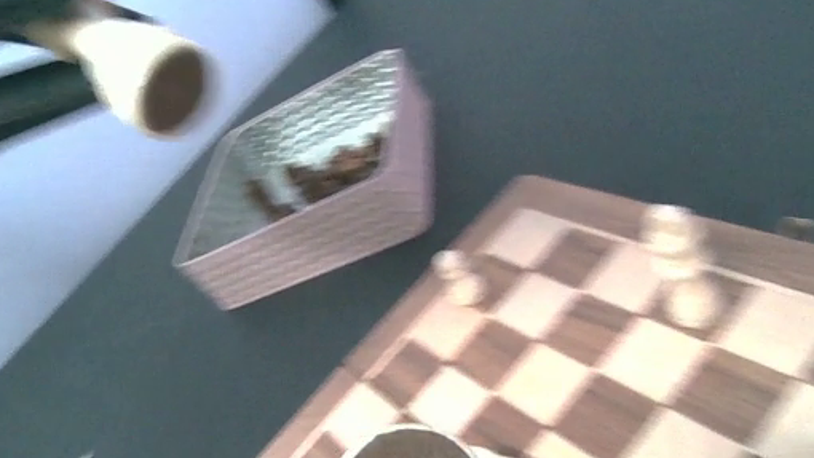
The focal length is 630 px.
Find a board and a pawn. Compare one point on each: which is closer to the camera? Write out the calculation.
Board: pixel (722, 431), depth ≈ 20.4 cm
Pawn: pixel (463, 286), depth ≈ 29.4 cm
Comparison: 20.4 < 29.4
Closer: board
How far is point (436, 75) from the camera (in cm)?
53.2
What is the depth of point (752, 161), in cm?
30.1
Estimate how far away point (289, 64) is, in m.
0.752
